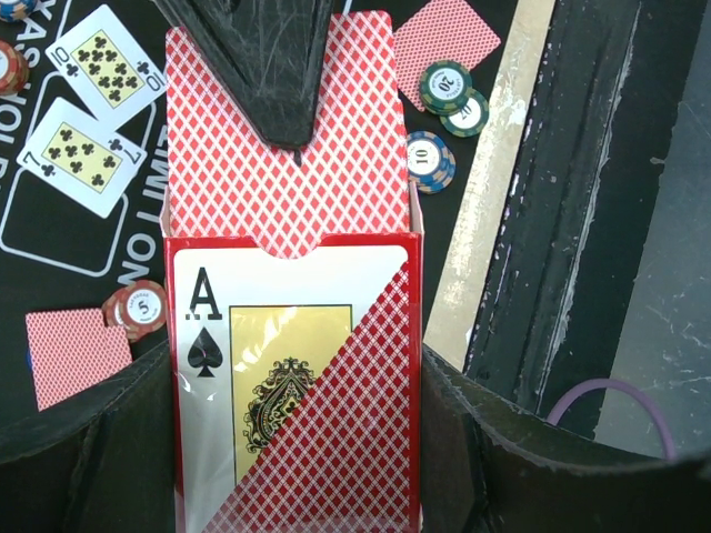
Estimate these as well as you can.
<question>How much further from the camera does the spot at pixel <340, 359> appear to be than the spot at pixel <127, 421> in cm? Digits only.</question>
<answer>2.9</answer>
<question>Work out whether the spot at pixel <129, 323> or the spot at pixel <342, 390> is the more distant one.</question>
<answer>spot at pixel <129, 323></answer>
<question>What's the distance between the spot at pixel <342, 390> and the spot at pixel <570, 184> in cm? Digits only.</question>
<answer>33.3</answer>
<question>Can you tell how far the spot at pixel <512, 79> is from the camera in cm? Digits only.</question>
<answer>39.1</answer>
